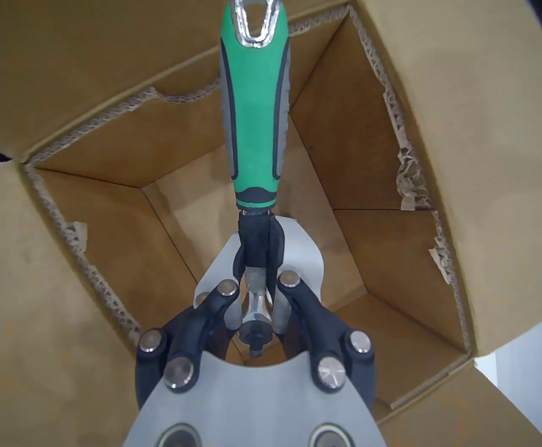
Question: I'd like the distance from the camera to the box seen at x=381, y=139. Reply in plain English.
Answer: The camera is 15.1 cm from the box seen at x=381, y=139.

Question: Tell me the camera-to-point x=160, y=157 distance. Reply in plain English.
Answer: Roughly 20.0 cm.

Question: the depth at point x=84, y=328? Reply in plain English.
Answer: I'd estimate 12.1 cm.

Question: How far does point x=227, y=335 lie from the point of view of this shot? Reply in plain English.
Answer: Maybe 8.8 cm.

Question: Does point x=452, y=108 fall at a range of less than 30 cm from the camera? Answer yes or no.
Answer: yes

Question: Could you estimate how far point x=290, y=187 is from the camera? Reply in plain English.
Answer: I'd say 28.0 cm.

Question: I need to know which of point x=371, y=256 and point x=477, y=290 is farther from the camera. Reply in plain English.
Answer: The more distant is point x=371, y=256.

